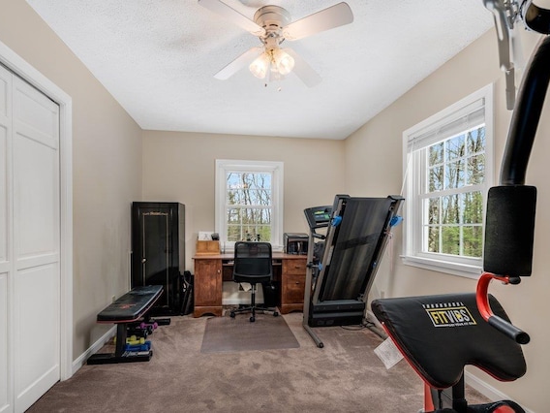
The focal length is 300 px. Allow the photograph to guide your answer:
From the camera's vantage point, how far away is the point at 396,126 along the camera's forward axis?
134 inches

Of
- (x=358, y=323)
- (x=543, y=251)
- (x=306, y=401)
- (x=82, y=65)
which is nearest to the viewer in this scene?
(x=543, y=251)

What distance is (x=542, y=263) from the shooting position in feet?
5.87

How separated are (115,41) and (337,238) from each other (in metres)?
2.55

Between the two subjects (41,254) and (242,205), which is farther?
(242,205)

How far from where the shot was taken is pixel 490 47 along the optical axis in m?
2.14

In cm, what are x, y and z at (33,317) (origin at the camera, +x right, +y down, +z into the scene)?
(-168, 77, 206)

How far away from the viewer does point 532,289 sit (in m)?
1.85

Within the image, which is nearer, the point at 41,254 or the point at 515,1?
the point at 515,1

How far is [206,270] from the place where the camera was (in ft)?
13.0

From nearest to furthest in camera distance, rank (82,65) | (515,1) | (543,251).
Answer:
(515,1), (543,251), (82,65)

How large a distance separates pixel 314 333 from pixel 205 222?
232 cm

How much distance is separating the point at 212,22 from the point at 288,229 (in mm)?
3274

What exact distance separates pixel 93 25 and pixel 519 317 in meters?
3.50

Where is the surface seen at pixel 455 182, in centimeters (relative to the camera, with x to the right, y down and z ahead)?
(160, -21, 265)

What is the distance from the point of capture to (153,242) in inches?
153

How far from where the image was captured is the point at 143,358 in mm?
2699

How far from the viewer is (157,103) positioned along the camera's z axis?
3.46 m

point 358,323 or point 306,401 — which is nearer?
point 306,401

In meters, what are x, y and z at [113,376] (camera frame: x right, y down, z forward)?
(-1.33, 1.40, 2.45)

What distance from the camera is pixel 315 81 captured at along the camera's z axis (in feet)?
7.62

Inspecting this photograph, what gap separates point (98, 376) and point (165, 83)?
8.87ft

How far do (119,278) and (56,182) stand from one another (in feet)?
5.33
